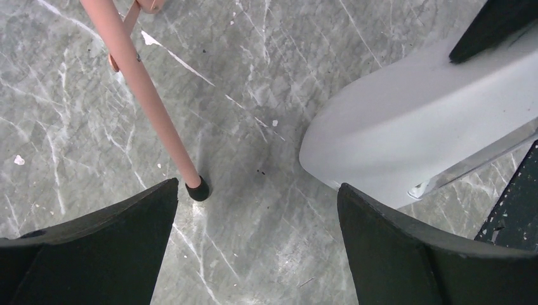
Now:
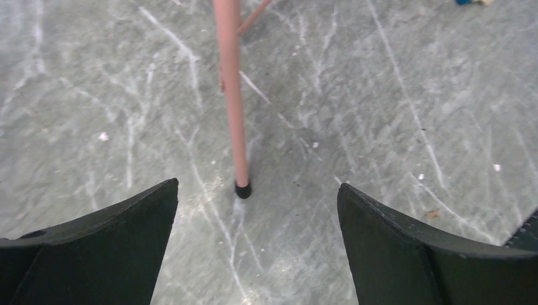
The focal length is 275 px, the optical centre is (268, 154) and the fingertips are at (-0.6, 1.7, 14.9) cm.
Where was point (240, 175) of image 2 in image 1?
[186, 175]
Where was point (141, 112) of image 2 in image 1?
[61, 123]
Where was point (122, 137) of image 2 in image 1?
[42, 157]
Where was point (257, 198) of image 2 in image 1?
[218, 197]
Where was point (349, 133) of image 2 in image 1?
[311, 103]
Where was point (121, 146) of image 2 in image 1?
[44, 167]
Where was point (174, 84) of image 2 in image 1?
[96, 82]
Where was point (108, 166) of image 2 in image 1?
[32, 194]
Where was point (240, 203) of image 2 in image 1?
[198, 206]
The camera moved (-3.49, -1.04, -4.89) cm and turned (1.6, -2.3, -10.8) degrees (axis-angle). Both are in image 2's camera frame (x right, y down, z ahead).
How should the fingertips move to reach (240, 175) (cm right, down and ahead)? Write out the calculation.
Match in image 1: (186, 175)
Lens distortion: small
With the camera's turn undone = (186, 175) rotated by (-1.6, 2.3, 10.8) degrees = (195, 168)
Disparity in x = 195 - 240 = -45 px
Pixels from centre = 195 - 268 = -73 px
Depth = (focal length · move right - pixels from centre · move ahead) / disparity = (275 · (-3.49) - (-73) · (-4.89)) / (-45) = (-959.75 - 356.97) / (-45) = -1316.72 / (-45) = 29.3 cm
Right of the camera = (x - centre x) · depth / focal length = (240 - 268) · 29.3 / 275 = -3.0 cm
Down from the camera = (y - centre y) · depth / focal length = (175 - 154) · 29.3 / 275 = 2.2 cm
From the fingertips = (right, down, depth) - fingertips = (-3.0, 2.2, 29.3) - (-0.6, 1.7, 14.9) = (-2.4, 0.5, 14.4) cm
Between the fingers? no
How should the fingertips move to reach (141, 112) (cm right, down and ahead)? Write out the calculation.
Match in image 1: (61, 123)
Lens distortion: small
With the camera's turn undone = (61, 123) rotated by (-1.6, 2.3, 10.8) degrees = (87, 96)
Disparity in x = 87 - 141 = -54 px
Pixels from centre = 87 - 268 = -181 px
Depth = (focal length · move right - pixels from centre · move ahead) / disparity = (275 · (-3.49) - (-181) · (-4.89)) / (-54) = (-959.75 - 885.09) / (-54) = -1844.84 / (-54) = 34.2 cm
Right of the camera ≈ -15.9 cm
Down from the camera ≈ -5.2 cm
From the fingertips = (right, down, depth) - fingertips = (-15.9, -5.2, 34.2) - (-0.6, 1.7, 14.9) = (-15.3, -6.9, 19.3) cm
Between the fingers? no
